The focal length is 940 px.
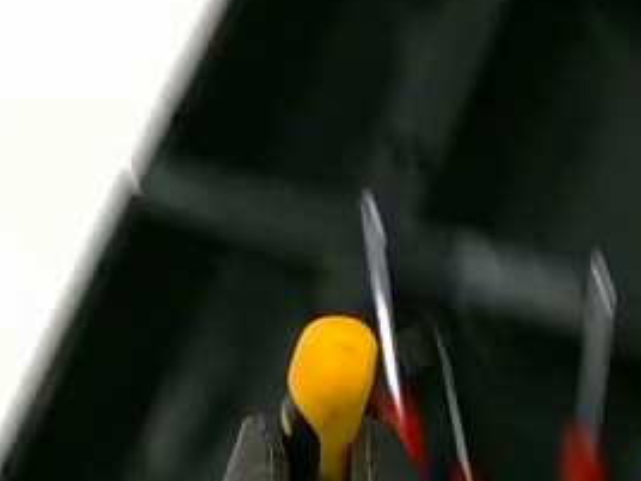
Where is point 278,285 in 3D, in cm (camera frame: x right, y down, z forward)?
(-1.9, 2.1, 42.3)

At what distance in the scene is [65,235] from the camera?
50.7 centimetres

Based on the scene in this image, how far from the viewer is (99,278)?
38.2 centimetres

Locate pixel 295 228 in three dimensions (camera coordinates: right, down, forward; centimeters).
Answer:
(-0.9, -0.4, 34.8)

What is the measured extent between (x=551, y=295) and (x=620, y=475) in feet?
0.194

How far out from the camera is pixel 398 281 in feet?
1.048

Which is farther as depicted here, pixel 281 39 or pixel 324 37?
pixel 324 37

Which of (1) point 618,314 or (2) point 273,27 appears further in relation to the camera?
(2) point 273,27

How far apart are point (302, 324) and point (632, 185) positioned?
0.496 feet

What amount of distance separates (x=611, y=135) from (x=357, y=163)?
0.379ft

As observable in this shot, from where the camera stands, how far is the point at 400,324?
1.067 feet

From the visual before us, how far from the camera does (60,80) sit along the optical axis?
1.827 feet

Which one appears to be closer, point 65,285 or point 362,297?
point 362,297

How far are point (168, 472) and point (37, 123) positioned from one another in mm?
238

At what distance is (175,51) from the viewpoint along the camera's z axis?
1.720ft

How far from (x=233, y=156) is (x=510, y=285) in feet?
0.541

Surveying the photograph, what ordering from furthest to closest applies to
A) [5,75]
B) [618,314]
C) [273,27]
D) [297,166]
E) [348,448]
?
1. [5,75]
2. [297,166]
3. [273,27]
4. [618,314]
5. [348,448]

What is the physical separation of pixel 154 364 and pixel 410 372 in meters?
0.135

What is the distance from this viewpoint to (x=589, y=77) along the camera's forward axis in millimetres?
405

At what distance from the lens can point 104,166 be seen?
515 mm

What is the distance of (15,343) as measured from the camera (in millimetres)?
493

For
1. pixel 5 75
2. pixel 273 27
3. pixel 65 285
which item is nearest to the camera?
pixel 273 27

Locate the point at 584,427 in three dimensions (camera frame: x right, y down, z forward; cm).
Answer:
(8.1, 5.7, 28.5)
